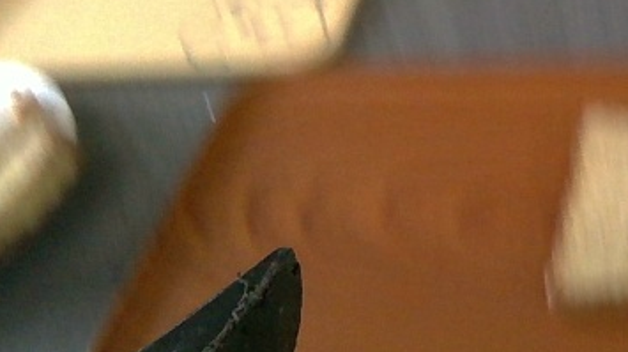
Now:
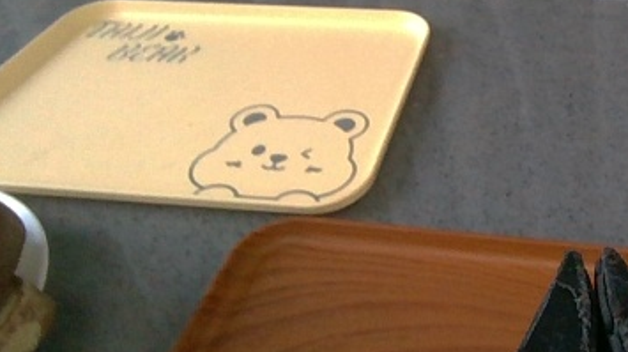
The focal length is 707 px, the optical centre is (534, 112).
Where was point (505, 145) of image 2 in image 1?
out of view
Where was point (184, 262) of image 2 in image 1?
[190, 121]
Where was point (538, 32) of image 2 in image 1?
out of view
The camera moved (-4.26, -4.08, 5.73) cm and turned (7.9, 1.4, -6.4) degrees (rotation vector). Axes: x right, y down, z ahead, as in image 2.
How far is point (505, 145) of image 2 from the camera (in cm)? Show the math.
Match in image 1: out of view, so can't triangulate
Depth by eye ≈ 45.9 cm
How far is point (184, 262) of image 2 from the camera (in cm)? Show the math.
Match in image 1: (190, 121)
Lens distortion: small
With the camera's turn undone = (190, 121) rotated by (-7.9, -1.4, 6.4) degrees = (161, 179)
Disparity in y = 179 − 262 = -83 px
Pixels from centre = 179 − 112 = 67 px
Depth = (focal length × move down − pixels from centre × move ahead) / disparity = (707 × (-4.08) − 67 × 5.73) / (-83) = (-2884.56 − 383.91) / (-83) = -3268.47 / (-83) = 39.4 cm
